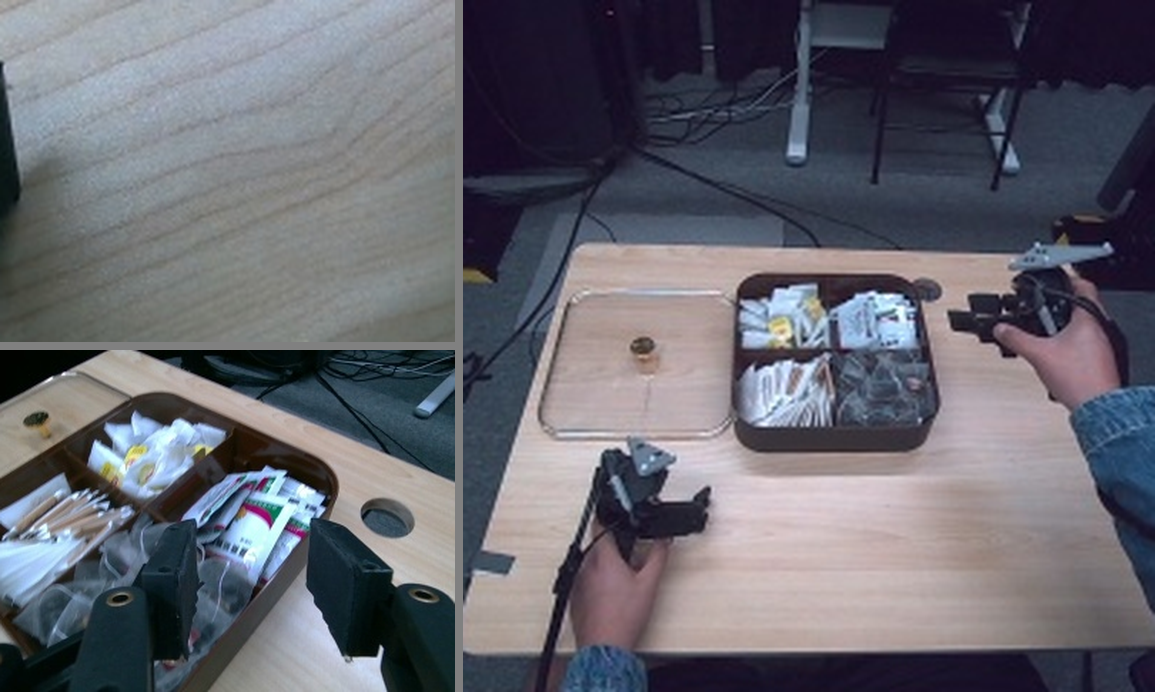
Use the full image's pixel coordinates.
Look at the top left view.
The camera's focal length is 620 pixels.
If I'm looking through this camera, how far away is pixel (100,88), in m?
From the viewpoint of this photo, pixel (100,88) is 0.111 m away.
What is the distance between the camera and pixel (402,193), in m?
The range from the camera to pixel (402,193) is 0.106 m.
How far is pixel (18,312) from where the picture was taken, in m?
The range from the camera to pixel (18,312) is 0.099 m.
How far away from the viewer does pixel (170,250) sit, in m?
The distance between the camera and pixel (170,250) comes out to 0.103 m.
